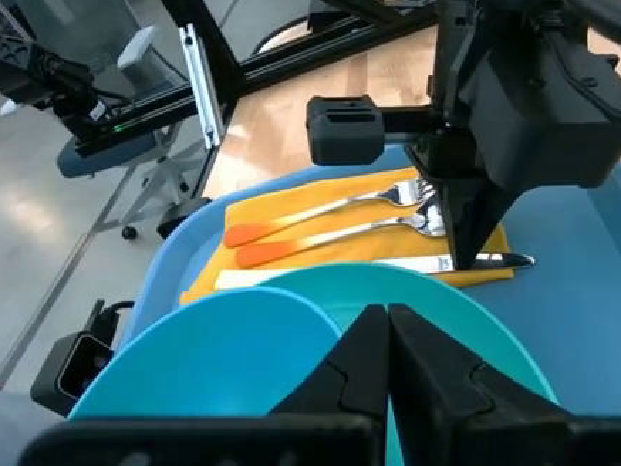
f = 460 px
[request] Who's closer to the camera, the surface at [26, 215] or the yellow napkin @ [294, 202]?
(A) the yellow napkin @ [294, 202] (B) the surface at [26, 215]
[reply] A
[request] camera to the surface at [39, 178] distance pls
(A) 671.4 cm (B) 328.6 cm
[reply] B
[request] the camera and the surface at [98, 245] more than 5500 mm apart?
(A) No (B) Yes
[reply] A
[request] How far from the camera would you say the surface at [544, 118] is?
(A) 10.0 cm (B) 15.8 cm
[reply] B
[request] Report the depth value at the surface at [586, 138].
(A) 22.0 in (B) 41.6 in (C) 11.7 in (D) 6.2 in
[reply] D
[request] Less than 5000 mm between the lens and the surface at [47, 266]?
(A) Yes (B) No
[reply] A
